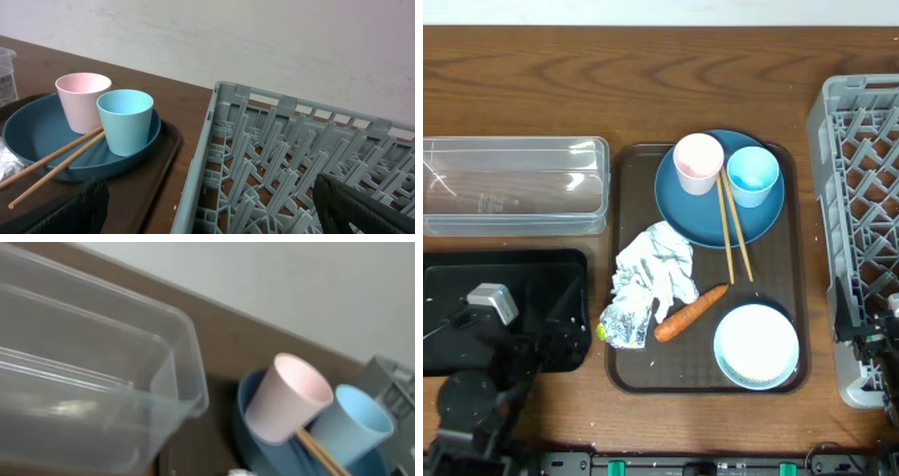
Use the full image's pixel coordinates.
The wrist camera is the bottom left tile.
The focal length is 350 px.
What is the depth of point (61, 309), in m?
0.301
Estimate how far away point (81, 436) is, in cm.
24.1
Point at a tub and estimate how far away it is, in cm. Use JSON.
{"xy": [36, 373], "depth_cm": 19.2}
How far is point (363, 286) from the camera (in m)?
0.681
